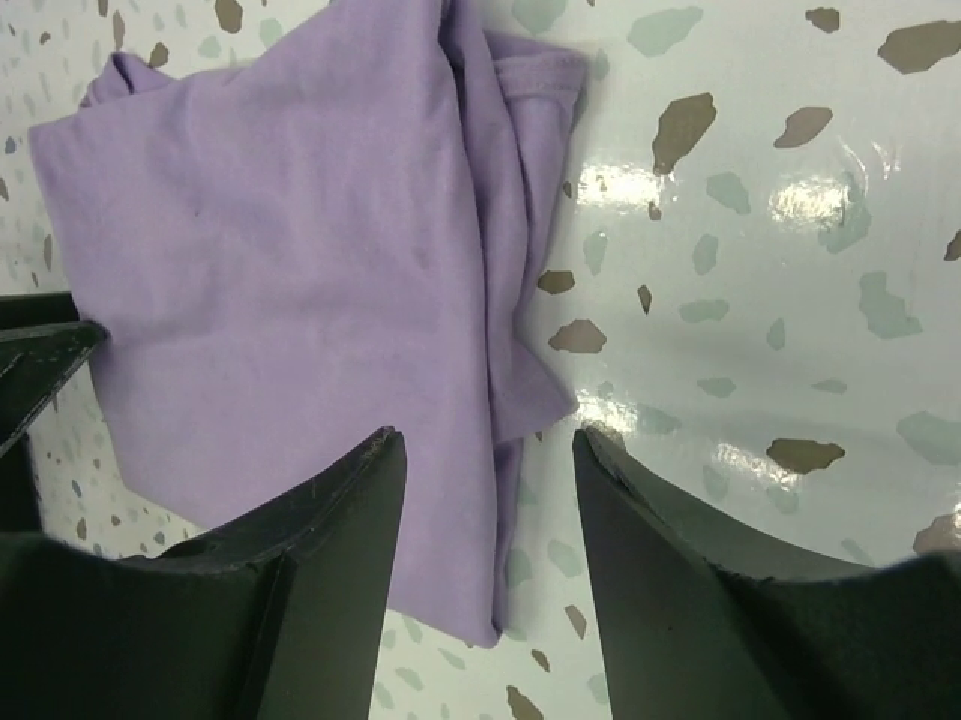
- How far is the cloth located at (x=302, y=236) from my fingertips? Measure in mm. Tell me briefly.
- 129 millimetres in a straight line.
